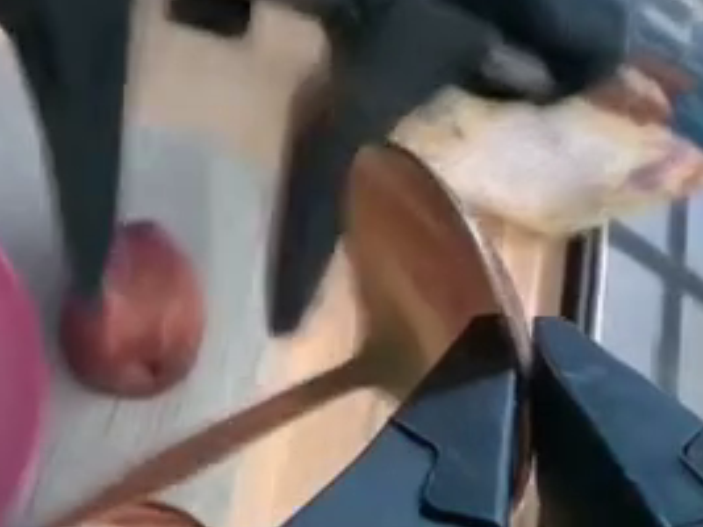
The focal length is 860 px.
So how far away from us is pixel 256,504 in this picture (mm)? Roughly 451mm
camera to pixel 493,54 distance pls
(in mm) Roughly 195mm
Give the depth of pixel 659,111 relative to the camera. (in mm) Roughly 452mm
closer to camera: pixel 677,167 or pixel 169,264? Pixel 169,264
